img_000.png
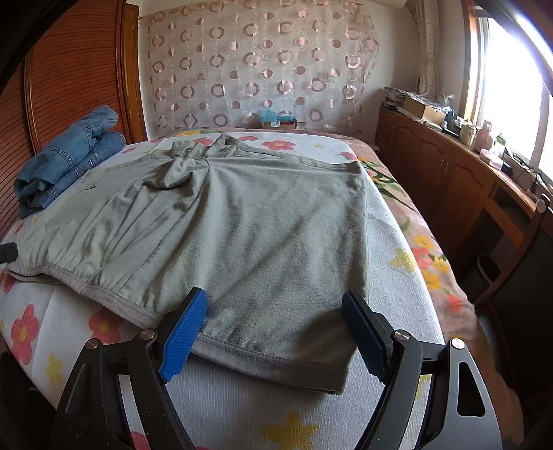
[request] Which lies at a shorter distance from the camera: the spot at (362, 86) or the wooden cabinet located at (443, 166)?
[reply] wooden cabinet located at (443, 166)
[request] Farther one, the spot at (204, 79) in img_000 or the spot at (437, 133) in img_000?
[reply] spot at (204, 79) in img_000
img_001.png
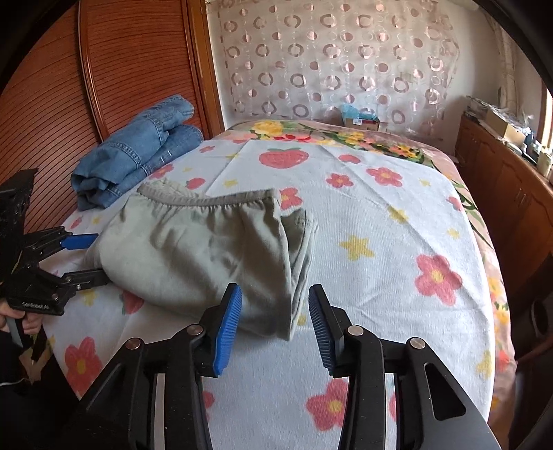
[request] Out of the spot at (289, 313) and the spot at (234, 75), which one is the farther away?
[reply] spot at (234, 75)
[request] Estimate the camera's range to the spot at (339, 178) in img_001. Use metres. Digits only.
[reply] 0.26
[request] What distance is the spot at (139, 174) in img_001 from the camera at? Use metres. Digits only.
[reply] 0.31
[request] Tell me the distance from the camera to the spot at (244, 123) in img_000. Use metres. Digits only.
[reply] 1.89
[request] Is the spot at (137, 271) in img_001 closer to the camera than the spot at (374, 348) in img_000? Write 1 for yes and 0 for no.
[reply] 0
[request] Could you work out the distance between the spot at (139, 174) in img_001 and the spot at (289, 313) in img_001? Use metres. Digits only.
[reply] 0.34
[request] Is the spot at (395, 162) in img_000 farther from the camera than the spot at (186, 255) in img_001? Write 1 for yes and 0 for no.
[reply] 1
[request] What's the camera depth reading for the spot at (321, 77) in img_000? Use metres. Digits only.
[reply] 1.54
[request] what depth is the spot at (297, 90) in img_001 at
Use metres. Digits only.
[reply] 1.60
